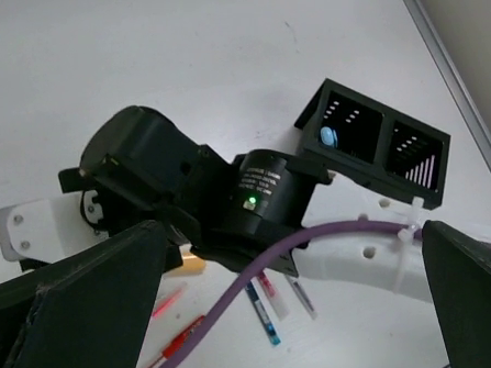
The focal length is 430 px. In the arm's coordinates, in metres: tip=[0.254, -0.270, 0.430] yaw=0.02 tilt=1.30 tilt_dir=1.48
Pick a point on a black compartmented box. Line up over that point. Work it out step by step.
Black compartmented box: pixel (378, 137)
Going straight down, the gripper lands at: (182, 321)
Gap right in the image ~ 0.202 m
Gap up in the image ~ 0.212 m
Image right, in the arm's axes = (cos(yaw), sin(yaw)) = (cos(0.02), sin(0.02)) = (1.000, 0.020)
Image up, in the arm's axes = (-sin(yaw), cos(yaw)) = (-0.020, 1.000)
Move = gap right * image right + gap up * image up = 0.202 * (1.000, 0.020) + 0.212 * (-0.020, 1.000) = (0.198, 0.216) m
Target = tip + move = (0.254, -0.270) + (0.198, 0.216) = (0.452, -0.054) m
Distance to move = sqrt(0.198**2 + 0.216**2) = 0.293 m
Lined up already (within 0.02 m)? 0.293 >= 0.02, so no
